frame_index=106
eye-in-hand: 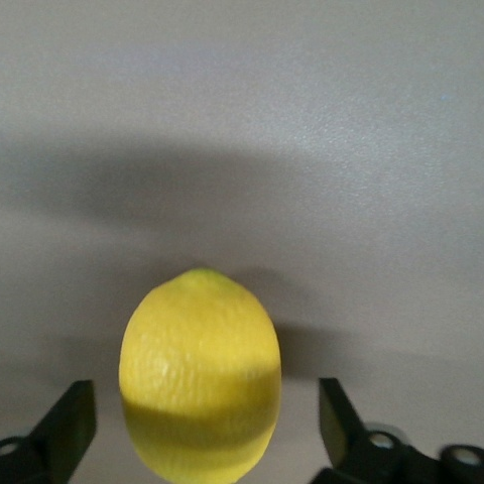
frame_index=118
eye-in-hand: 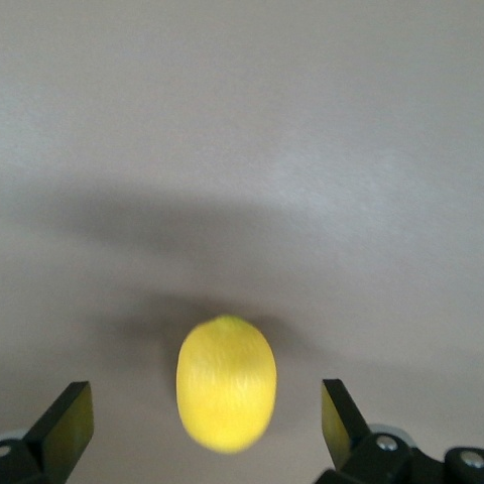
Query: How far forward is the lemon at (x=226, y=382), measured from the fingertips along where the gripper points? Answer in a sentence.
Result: In the gripper's forward direction, the gap from the tips to the lemon at (x=226, y=382) measures 3.0 cm.
